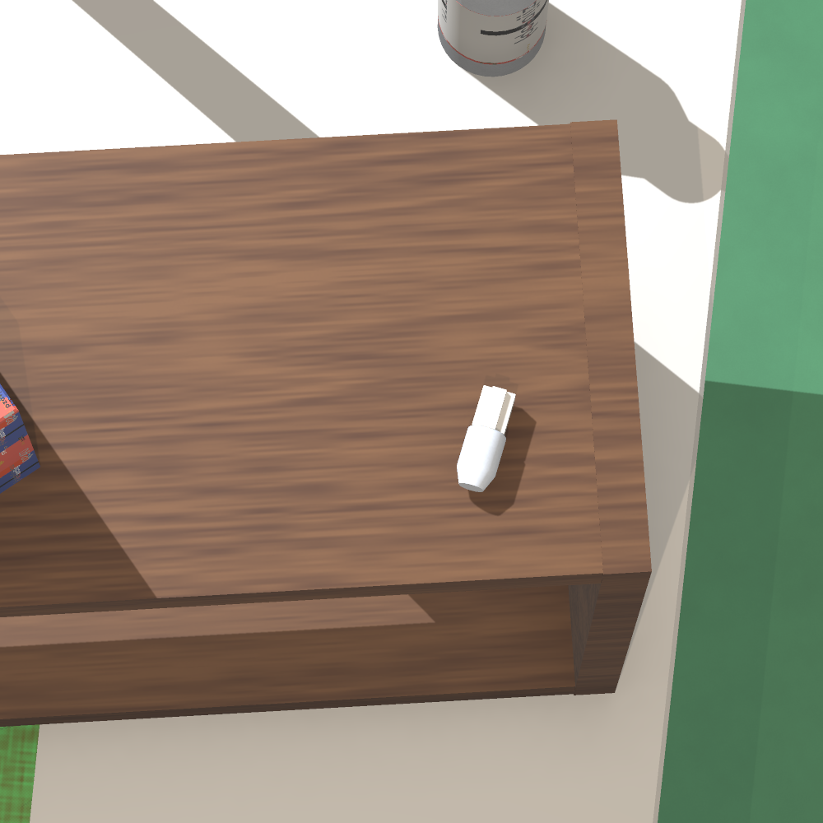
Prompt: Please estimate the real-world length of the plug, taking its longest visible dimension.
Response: It's 4 centimeters long.

